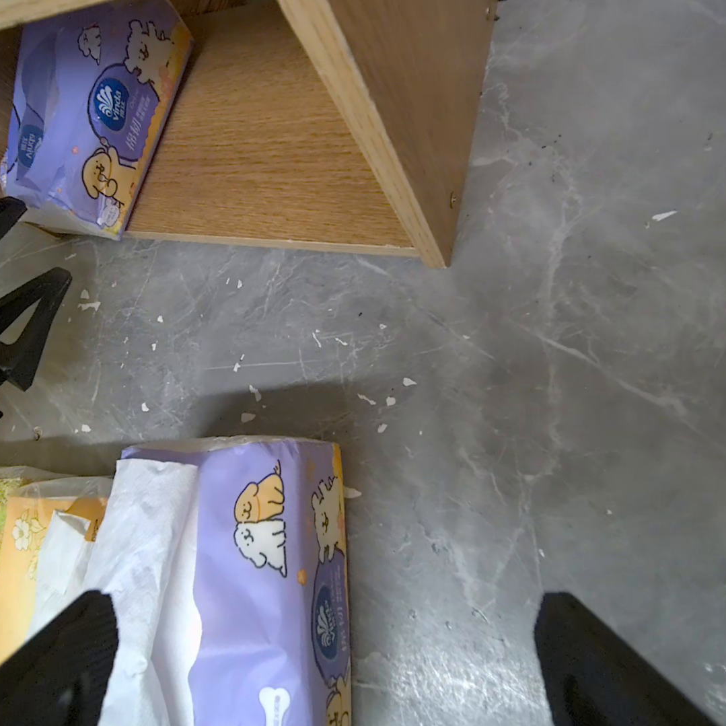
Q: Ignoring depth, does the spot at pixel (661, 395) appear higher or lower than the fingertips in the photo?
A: higher
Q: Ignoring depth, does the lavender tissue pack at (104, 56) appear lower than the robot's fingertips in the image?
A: no
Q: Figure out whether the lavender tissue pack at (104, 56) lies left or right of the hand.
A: left
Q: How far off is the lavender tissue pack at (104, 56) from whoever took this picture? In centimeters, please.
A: roughly 26.6 cm
